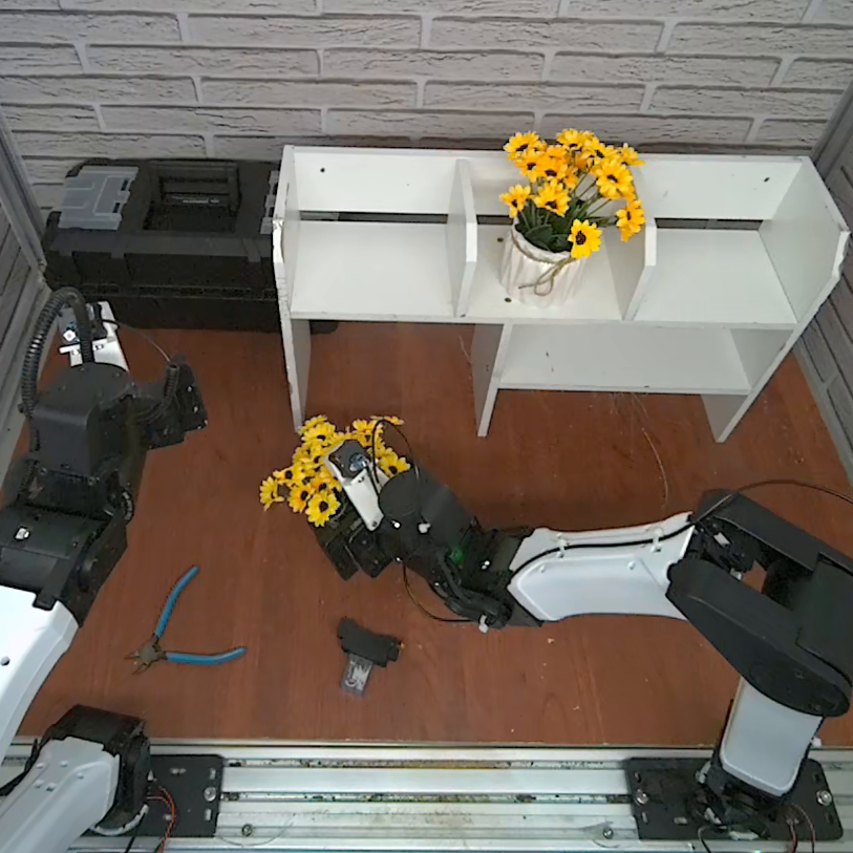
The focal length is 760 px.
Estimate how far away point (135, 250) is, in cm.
101.6
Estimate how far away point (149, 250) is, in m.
1.028
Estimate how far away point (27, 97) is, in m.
1.068
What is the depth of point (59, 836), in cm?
57.1
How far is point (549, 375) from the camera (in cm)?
94.5
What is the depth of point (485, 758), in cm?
79.4
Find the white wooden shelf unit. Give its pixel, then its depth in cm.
(729, 254), 90.2 cm
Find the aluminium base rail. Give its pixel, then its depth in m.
(360, 800), 0.771 m
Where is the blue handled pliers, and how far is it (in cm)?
(154, 654), 84.0 cm
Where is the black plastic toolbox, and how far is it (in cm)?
(148, 243), 101.6 cm
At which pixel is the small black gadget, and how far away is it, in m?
(364, 653), 0.835 m
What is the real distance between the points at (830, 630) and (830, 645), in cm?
1.1
